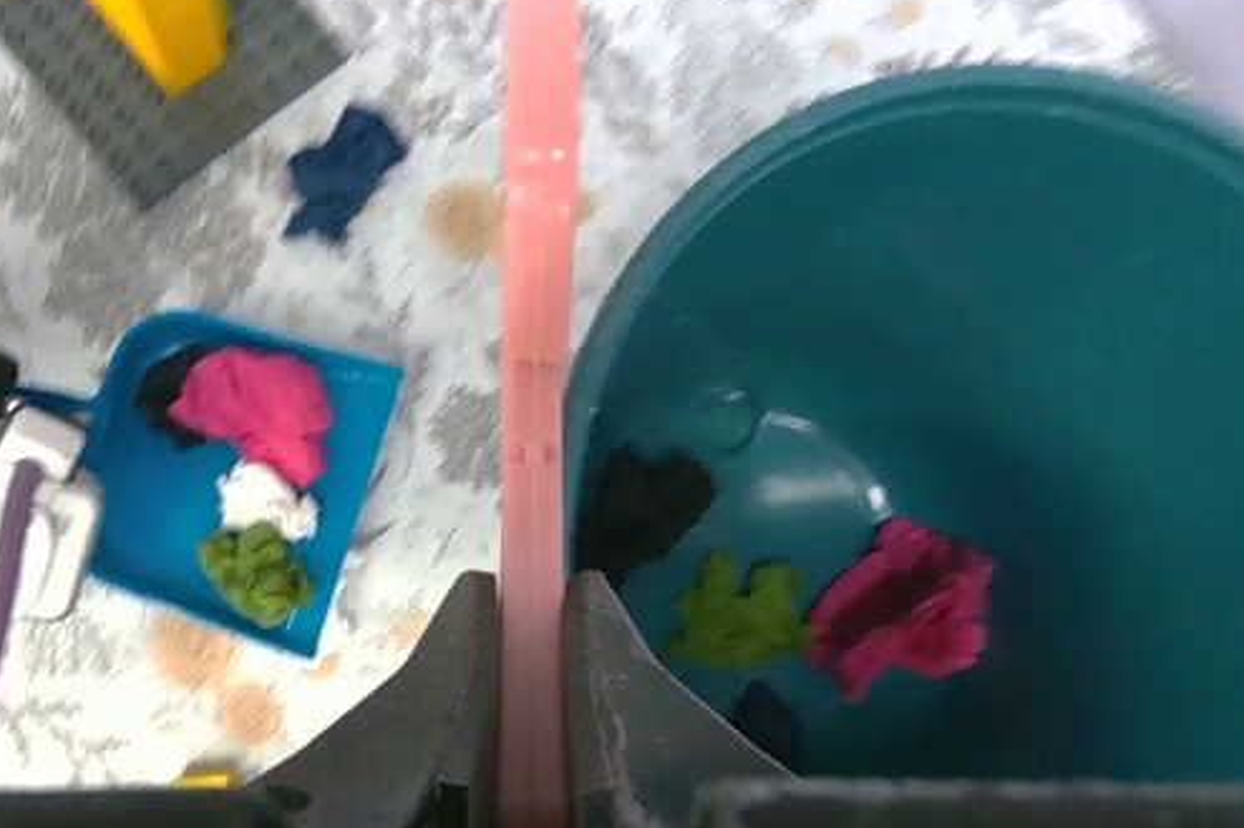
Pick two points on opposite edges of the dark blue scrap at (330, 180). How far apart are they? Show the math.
Actual size: about 7.0 cm
Opposite edges: (293, 235), (378, 113)
Size in the image = sqrt((378 - 293)^2 + (235 - 113)^2) = 149 px
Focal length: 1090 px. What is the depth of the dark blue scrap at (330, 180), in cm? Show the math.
Depth = focal length * actual size / size in the image = 1090 * 7.0 / 149 = 51.2 cm
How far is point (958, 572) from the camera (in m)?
0.479
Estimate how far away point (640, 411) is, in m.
0.498
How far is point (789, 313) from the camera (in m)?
0.429
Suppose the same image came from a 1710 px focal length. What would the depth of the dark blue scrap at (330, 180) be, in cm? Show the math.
Depth = focal length * actual size / size in the image = 1710 * 7.0 / 149 = 80.3 cm
